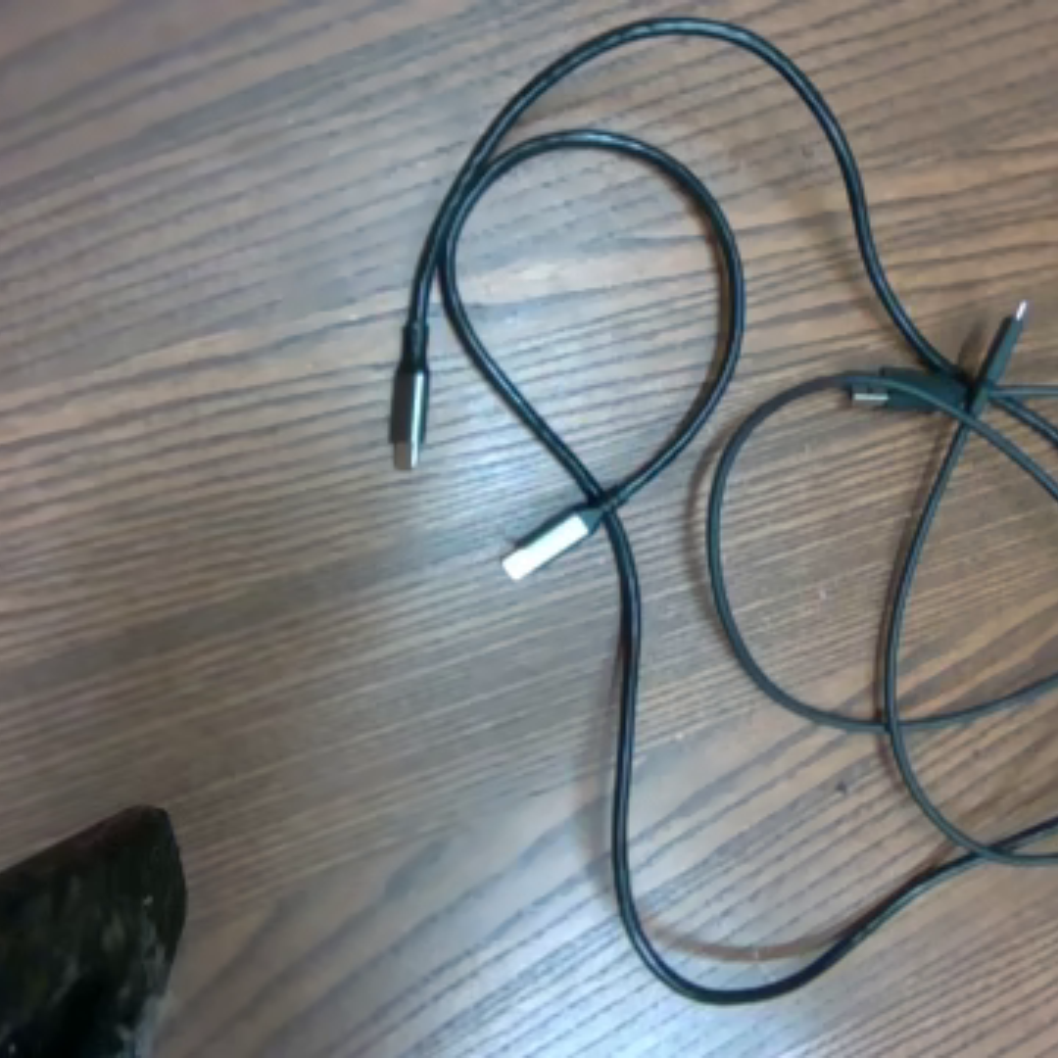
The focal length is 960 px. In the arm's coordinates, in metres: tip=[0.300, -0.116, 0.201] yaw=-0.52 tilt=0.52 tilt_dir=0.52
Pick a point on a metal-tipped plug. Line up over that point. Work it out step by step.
Metal-tipped plug: pixel (571, 527)
Spot straight below the gripper: (469, 624)
Offset right in the image ≈ 0.030 m
Offset up in the image ≈ 0.031 m
Image right, in the arm's axes = (cos(yaw), sin(yaw)) = (cos(-0.52), sin(-0.52)) = (0.868, -0.497)
Image up, in the arm's axes = (-sin(yaw), cos(yaw)) = (0.497, 0.868)
Move = offset right × image right + offset up × image up = 0.030 × (0.868, -0.497) + 0.031 × (0.497, 0.868) = (0.041, 0.012) m
Goal = tip + move = (0.300, -0.116) + (0.041, 0.012) = (0.341, -0.104) m
Distance to move = √(0.041² + 0.012²) = 0.043 m
Lined up before the move (within 0.02 m)? 0.043 ≥ 0.02, so no
